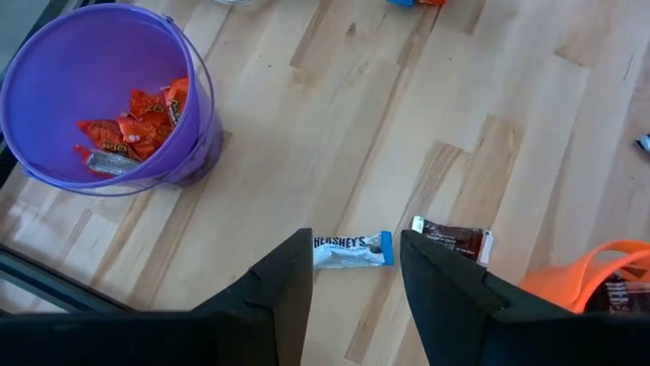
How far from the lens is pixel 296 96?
0.358 meters

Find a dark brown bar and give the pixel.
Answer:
(453, 241)

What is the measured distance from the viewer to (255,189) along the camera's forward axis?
1.120ft

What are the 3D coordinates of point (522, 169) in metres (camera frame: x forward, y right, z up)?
(0.335, 0.200, 0.017)

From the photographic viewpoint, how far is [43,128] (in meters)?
0.264

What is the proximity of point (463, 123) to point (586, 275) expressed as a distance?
183 millimetres

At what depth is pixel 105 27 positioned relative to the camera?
26.9 centimetres

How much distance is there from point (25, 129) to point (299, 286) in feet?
0.956

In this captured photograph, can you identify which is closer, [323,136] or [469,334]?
[469,334]

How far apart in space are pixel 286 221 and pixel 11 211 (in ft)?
0.968

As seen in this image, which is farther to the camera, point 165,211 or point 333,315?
point 165,211

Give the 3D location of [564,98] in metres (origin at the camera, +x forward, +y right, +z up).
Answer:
(0.347, 0.252, 0.094)

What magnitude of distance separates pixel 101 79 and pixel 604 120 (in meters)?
0.505

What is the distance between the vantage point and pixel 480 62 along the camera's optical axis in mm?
357

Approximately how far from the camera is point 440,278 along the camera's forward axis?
3.00 inches

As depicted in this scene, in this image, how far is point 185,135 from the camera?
9.73 inches

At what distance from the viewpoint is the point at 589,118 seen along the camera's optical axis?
13.44 inches

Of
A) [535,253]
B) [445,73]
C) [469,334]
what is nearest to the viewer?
[469,334]
